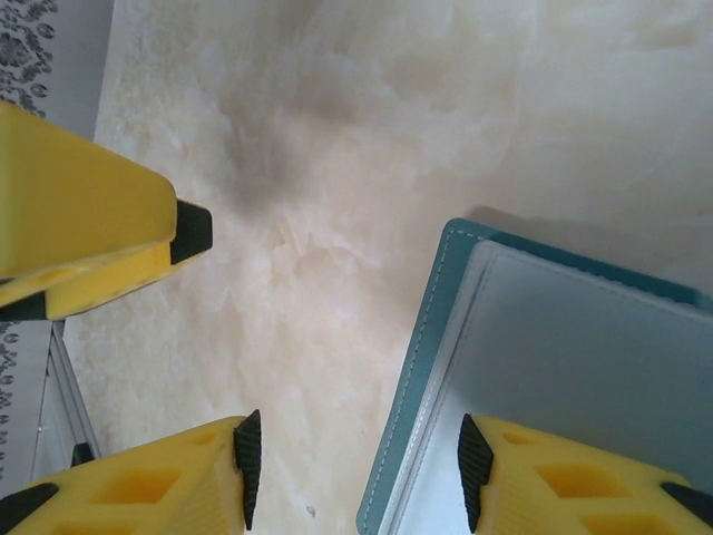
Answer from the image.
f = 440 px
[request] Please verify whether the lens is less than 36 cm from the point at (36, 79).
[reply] nope
